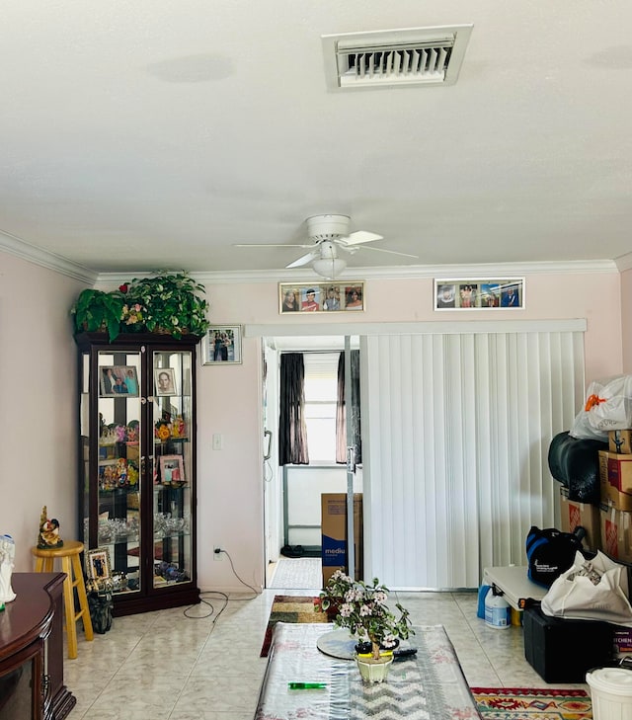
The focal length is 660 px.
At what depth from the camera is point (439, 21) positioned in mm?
1613

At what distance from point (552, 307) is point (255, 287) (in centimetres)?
228

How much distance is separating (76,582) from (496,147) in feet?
11.3

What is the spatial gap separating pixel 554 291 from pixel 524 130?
2870 mm

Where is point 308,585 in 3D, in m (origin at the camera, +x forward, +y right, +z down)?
(5.36, -0.06, 1.84)

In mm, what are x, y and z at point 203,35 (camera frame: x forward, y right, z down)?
(1664, -284, -823)

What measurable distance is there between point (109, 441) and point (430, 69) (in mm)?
3597

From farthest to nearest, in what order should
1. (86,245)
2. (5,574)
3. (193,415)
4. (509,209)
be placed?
1. (193,415)
2. (86,245)
3. (509,209)
4. (5,574)

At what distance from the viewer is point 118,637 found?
4133 millimetres

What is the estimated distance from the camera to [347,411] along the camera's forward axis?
512 cm

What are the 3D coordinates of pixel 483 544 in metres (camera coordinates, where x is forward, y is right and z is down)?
(4.96, 1.26, 1.39)

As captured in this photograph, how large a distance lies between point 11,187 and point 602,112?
2402mm

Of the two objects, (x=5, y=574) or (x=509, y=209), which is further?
(x=509, y=209)

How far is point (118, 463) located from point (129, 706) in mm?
1784

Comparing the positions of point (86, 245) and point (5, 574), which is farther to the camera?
point (86, 245)

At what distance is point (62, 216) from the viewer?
11.2 ft

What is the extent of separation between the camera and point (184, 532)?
4.88m

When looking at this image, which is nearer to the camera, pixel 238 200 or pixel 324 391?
pixel 238 200

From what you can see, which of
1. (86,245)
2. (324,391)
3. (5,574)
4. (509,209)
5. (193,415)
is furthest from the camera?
(324,391)

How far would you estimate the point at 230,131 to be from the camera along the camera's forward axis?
231 centimetres

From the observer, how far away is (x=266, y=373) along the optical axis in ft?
18.5

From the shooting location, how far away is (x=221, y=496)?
509cm

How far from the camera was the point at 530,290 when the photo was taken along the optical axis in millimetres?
5000
